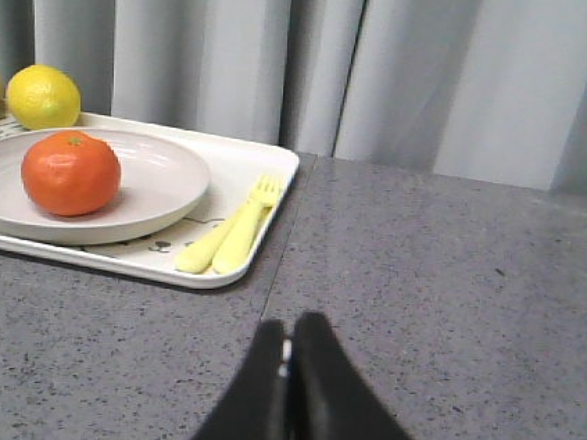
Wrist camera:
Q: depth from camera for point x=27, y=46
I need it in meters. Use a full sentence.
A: Point x=27, y=46 lies at roughly 0.763 m from the camera.
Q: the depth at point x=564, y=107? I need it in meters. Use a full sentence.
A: The depth of point x=564, y=107 is 0.671 m.
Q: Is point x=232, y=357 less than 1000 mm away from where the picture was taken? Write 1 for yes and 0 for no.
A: 1
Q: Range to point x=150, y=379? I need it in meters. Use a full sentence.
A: Along the camera's viewing axis, point x=150, y=379 is 0.376 m out.
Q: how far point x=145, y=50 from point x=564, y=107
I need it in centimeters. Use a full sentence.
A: The vector from point x=145, y=50 to point x=564, y=107 has a length of 43.3 cm.
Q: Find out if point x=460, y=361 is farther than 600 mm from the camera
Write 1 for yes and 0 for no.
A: 0
